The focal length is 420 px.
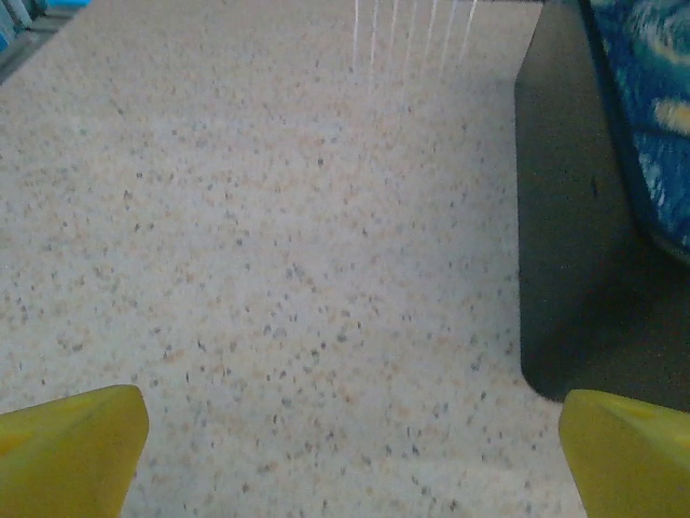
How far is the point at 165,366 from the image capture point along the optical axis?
0.161 meters

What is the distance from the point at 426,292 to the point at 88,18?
1.217 ft

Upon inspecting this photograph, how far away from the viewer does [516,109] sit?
0.268 metres

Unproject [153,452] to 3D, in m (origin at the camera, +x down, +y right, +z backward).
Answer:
(0.066, -0.065, -0.142)

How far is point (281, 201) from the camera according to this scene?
21.8 cm

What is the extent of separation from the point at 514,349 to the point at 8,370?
197 mm

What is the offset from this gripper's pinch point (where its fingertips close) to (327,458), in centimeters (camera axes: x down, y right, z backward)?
(3.3, -0.7, -4.9)

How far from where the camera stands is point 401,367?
16.2cm

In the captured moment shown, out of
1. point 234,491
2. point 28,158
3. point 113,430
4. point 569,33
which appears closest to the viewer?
point 113,430

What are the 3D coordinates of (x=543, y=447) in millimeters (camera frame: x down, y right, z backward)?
(66, 69, -145)

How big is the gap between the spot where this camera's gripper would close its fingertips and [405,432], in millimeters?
64

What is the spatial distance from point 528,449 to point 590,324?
5.3cm

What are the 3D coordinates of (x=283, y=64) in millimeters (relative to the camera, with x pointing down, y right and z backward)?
(-142, -45, -306)

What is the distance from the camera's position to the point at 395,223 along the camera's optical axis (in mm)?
209

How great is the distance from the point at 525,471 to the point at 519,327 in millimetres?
56

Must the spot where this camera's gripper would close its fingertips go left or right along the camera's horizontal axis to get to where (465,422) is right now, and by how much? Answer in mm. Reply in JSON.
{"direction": "right", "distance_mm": 42}

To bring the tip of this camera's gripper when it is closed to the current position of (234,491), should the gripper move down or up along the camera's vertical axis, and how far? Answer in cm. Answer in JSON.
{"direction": "down", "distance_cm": 4.1}

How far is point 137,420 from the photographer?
0.091 metres

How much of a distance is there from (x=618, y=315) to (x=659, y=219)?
0.028m

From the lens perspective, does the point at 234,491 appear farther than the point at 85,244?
No

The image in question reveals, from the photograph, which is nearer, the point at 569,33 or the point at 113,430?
the point at 113,430

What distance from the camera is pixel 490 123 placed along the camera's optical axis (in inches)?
10.41

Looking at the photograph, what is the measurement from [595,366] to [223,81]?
277 millimetres

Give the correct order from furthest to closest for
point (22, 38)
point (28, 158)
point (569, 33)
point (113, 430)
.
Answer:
point (22, 38)
point (28, 158)
point (569, 33)
point (113, 430)

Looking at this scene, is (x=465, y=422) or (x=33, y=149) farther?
(x=33, y=149)

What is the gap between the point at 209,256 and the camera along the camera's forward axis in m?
0.194

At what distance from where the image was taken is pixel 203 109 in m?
0.269
